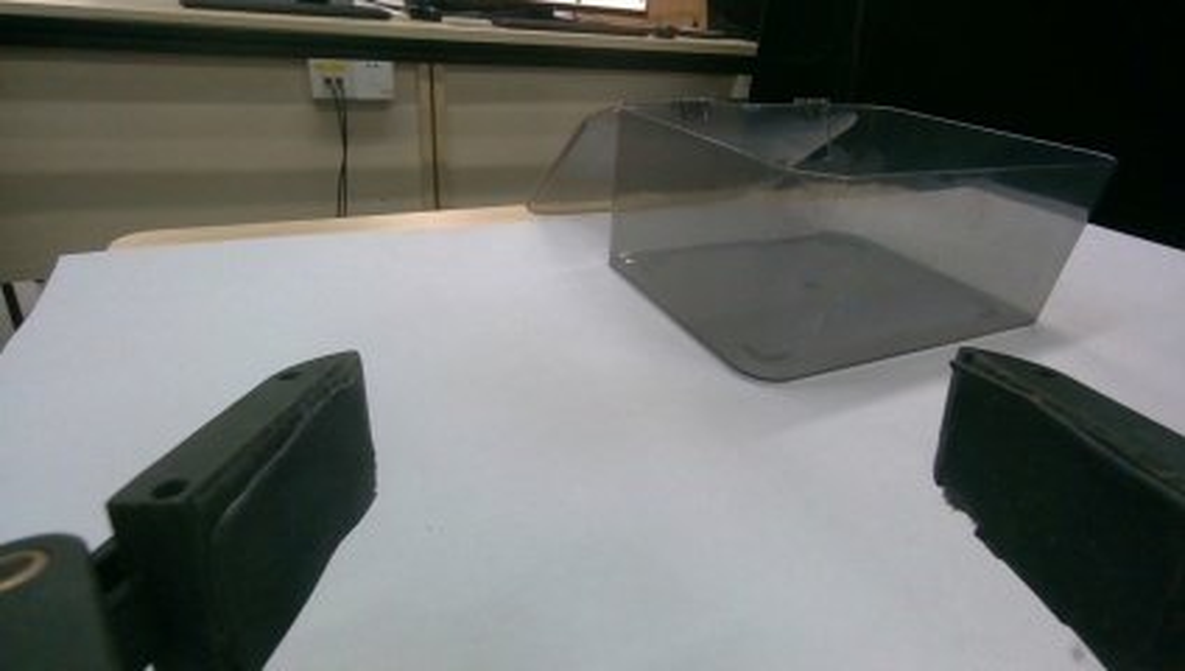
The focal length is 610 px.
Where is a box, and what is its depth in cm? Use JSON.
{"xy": [845, 233], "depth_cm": 25.2}
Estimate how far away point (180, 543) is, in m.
0.056
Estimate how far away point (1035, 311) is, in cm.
35.5
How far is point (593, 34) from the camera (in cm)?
150.7
